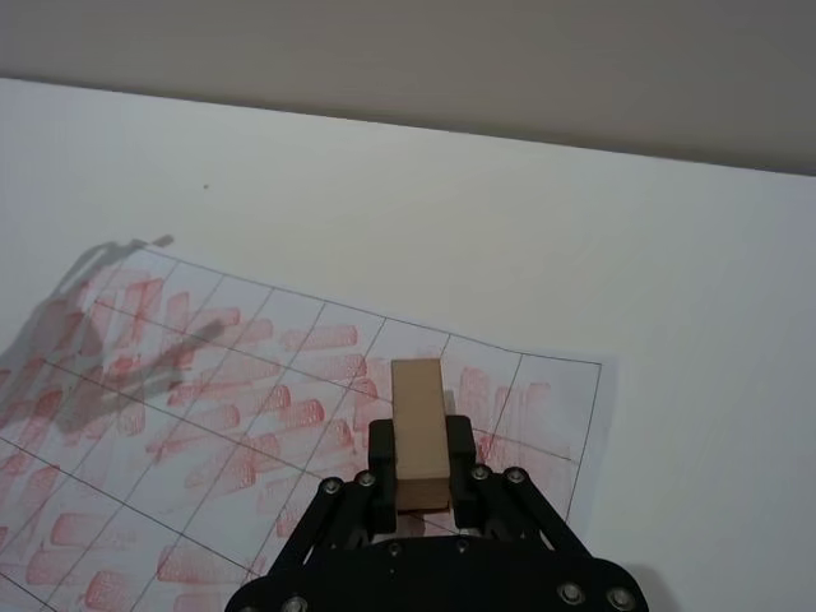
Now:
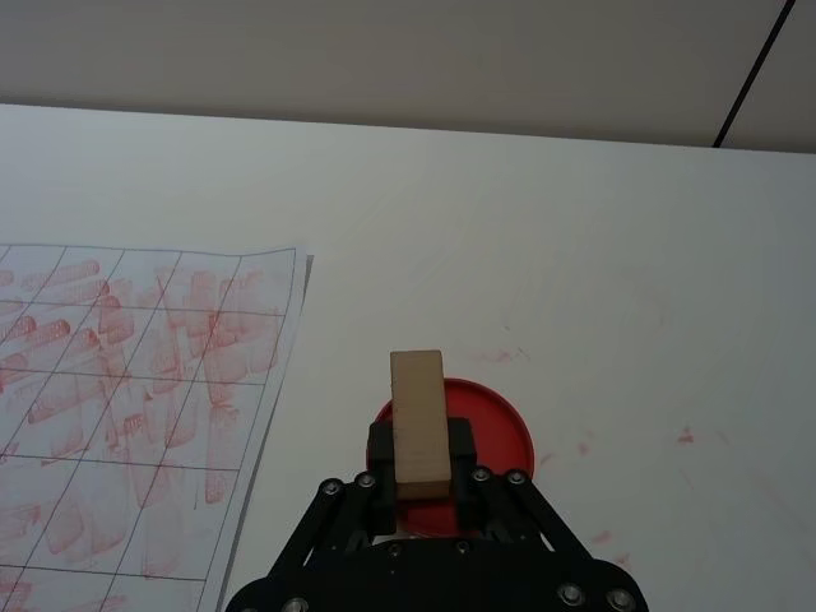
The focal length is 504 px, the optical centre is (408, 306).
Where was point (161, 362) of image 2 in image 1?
hidden
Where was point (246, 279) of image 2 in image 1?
[530, 393]
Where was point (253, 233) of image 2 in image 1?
[540, 325]
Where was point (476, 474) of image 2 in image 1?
on the gripper
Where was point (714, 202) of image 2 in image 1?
out of view
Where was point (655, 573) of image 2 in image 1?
out of view
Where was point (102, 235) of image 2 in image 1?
[363, 294]
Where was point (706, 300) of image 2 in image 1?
out of view
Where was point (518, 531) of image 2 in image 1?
on the gripper
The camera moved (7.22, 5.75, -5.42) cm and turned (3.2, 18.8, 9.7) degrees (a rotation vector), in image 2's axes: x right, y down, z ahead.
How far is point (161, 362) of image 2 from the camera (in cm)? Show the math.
Match in image 1: hidden, so can't triangulate
Estimated depth ≈ 23.5 cm
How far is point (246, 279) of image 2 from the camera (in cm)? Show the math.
Match in image 1: (530, 393)
Lens distortion: small
Corrected for the turn = (530, 393) rotated by (-3.2, -18.8, -9.7) degrees = (378, 412)
Disparity in y = 412 - 279 = 133 px
Pixels from centre = 412 - 306 = 106 px
Depth = (focal length · move down - pixels from centre · move ahead) / disparity = (504 · 5.75 - 106 · (-5.42)) / 133 = (2898 - (-574.52)) / 133 = 3472.52 / 133 = 26.1 cm
